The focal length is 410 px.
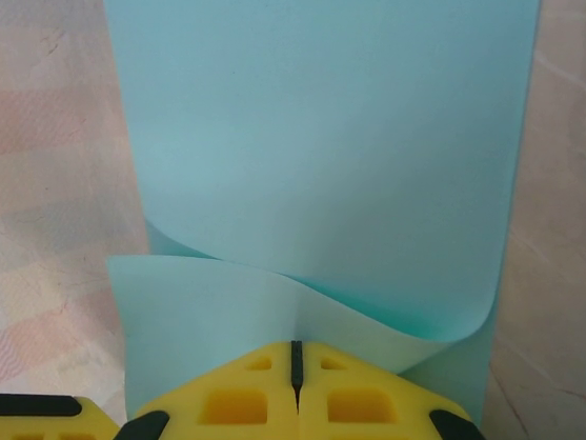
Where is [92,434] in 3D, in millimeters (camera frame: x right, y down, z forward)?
(-56, 60, 116)

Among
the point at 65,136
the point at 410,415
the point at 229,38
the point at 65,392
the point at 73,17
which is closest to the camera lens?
the point at 410,415

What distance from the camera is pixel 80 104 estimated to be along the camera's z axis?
0.13m

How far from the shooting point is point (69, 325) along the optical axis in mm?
202

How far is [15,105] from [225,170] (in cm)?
13.0

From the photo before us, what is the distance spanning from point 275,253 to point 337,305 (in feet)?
0.06

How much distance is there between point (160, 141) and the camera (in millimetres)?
108

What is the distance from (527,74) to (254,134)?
0.05 meters

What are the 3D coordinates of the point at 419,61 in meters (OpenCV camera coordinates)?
(0.019, -0.023, 0.060)

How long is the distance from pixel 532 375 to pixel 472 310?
12 millimetres

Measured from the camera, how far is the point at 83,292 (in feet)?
0.58

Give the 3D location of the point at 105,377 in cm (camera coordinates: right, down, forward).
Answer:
(-8.5, 7.2, 18.9)

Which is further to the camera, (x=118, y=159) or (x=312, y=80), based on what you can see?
(x=118, y=159)

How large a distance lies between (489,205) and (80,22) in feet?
0.40

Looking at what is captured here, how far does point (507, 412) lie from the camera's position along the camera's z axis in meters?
0.07

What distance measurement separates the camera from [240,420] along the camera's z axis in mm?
73

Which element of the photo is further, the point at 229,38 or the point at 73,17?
the point at 73,17

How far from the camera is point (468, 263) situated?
0.210ft

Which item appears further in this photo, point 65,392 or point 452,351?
point 65,392

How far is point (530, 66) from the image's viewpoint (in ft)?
0.17

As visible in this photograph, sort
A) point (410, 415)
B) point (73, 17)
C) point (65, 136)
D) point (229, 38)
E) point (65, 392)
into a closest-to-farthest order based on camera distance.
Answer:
point (410, 415)
point (229, 38)
point (73, 17)
point (65, 136)
point (65, 392)

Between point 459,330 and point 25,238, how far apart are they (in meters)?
0.22

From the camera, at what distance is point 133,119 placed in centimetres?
11.4
